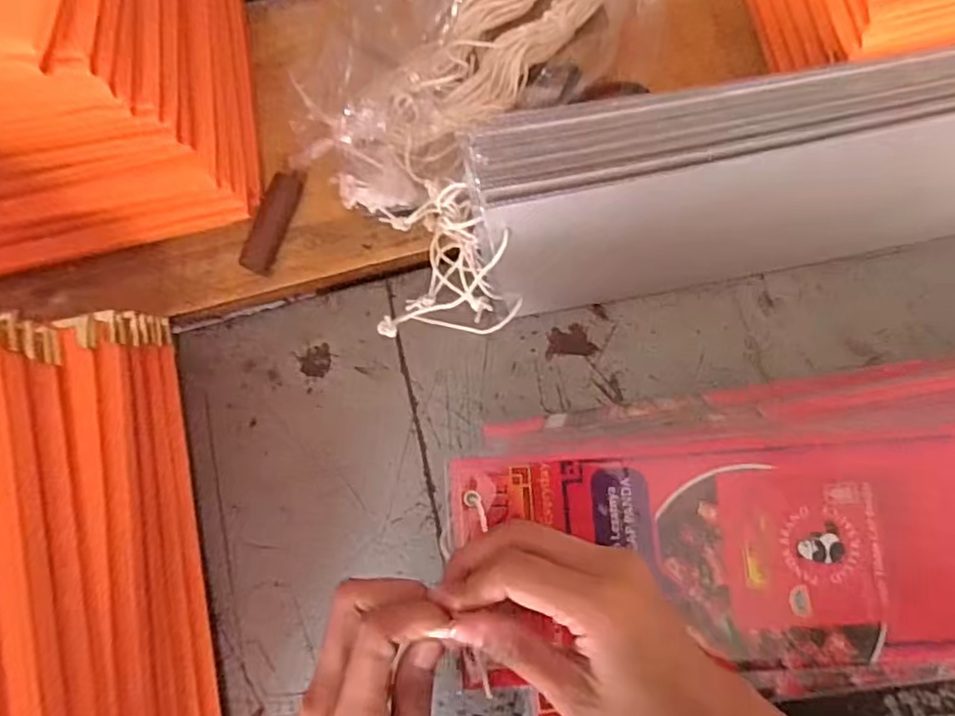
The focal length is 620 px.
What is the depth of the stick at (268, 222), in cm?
40.7
